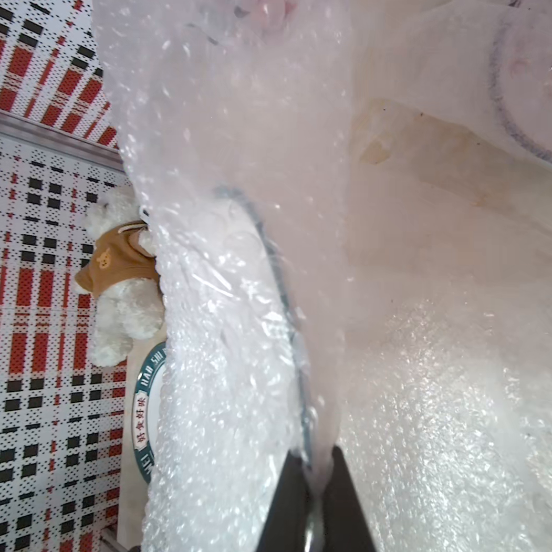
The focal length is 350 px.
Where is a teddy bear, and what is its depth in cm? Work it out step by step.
Location: (117, 276)
Edge pixels: (103, 195), (127, 354)
Apparent size = sqrt((127 - 103)**2 + (354 - 195)**2) = 161 px
Actual size ~ 28.7 cm
Depth = focal length * actual size / apparent size = 350 * 28.7 / 161 = 62.4 cm
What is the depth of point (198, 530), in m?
0.15
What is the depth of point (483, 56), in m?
0.30
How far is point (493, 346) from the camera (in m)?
0.27
